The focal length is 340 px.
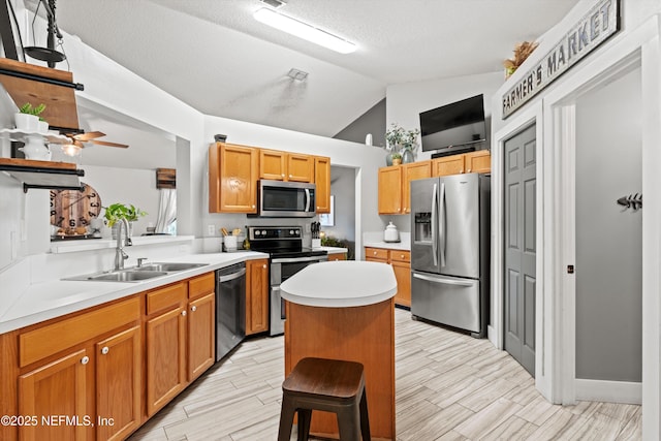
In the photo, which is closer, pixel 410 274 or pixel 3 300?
pixel 3 300

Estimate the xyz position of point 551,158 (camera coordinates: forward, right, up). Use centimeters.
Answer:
(227, 147, 41)

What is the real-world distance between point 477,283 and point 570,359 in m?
1.31

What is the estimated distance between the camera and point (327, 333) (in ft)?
5.94

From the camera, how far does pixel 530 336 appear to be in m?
2.67

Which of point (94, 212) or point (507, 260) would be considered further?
point (94, 212)

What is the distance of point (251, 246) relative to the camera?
4.02 meters

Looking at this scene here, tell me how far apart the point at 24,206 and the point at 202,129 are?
2210mm

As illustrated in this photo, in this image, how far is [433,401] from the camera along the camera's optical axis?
2307mm

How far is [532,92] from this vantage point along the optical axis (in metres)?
2.55

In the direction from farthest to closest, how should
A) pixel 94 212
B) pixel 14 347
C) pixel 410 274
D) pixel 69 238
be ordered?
pixel 94 212, pixel 410 274, pixel 69 238, pixel 14 347

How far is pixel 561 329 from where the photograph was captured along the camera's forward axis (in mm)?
2254

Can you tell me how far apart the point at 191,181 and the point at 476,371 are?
3.28m

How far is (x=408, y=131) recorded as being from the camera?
17.3 ft

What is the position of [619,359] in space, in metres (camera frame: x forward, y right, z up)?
(2.29, 1.95, -0.94)

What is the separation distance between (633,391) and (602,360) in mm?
267

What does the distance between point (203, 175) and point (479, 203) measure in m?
3.02

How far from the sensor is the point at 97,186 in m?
6.75

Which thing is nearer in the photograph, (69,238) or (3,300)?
(3,300)

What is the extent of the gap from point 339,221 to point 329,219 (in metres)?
0.26

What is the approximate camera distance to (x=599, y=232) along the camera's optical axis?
7.61 ft

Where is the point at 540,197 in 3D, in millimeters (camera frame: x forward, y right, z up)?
(2389, 1478, 160)

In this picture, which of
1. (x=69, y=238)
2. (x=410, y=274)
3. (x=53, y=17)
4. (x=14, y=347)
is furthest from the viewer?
(x=410, y=274)
